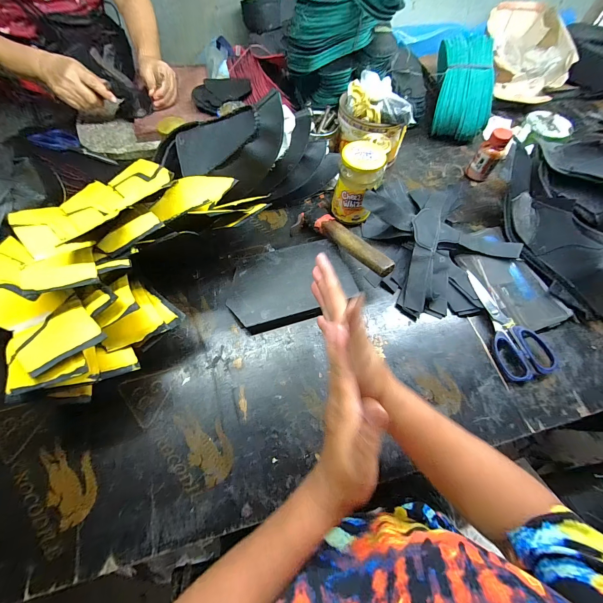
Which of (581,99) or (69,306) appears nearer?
(69,306)

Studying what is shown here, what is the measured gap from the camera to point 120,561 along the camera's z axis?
12.66 inches

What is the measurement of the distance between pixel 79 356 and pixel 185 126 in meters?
0.417

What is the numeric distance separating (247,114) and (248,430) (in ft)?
1.583

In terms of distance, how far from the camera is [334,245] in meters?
0.516

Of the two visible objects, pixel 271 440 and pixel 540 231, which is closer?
pixel 271 440

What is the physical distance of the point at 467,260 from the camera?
20.36 inches

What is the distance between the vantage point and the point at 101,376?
0.345m

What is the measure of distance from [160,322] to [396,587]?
1.215 feet

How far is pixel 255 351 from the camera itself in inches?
17.54

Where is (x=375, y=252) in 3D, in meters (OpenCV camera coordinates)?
(0.120, -0.080, 0.460)

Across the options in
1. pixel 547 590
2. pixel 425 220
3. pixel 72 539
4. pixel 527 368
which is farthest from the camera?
pixel 425 220

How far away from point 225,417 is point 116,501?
15.4cm

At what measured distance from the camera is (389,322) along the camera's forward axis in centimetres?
47.5

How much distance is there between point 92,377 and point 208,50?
122.8 centimetres

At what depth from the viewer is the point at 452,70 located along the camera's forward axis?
653mm

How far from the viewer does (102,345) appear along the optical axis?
37.0 cm

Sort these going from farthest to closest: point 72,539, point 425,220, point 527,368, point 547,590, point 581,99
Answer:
point 581,99
point 425,220
point 527,368
point 72,539
point 547,590

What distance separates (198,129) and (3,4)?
0.573 meters

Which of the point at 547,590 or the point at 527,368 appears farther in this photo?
the point at 527,368

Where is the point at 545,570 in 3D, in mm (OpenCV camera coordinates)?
(206, 227, 240)

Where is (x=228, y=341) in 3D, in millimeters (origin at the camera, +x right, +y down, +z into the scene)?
(-117, 63, 454)

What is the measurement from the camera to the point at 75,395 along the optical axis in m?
0.348
